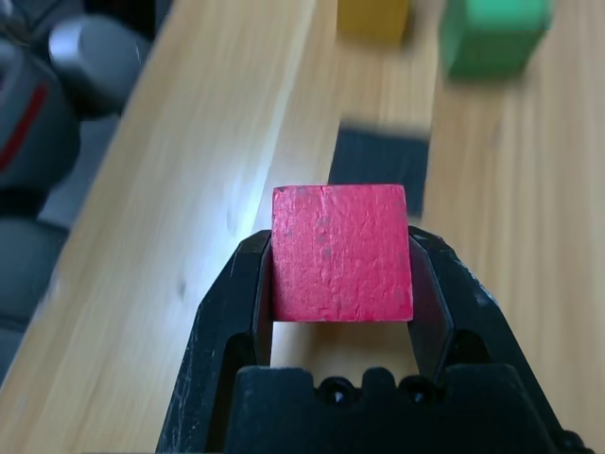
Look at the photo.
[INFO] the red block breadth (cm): 4.1
